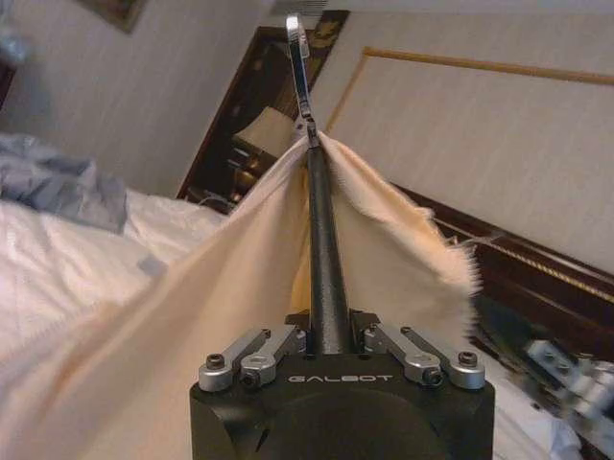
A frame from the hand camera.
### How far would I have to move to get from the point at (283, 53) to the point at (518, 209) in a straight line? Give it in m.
about 2.706 m

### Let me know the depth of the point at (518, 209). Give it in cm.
about 176.3 cm

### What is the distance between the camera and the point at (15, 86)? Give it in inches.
about 106.9 in

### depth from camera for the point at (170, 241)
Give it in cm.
about 119.7 cm

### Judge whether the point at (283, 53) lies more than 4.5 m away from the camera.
no

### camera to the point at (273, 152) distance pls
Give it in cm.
about 260.9 cm

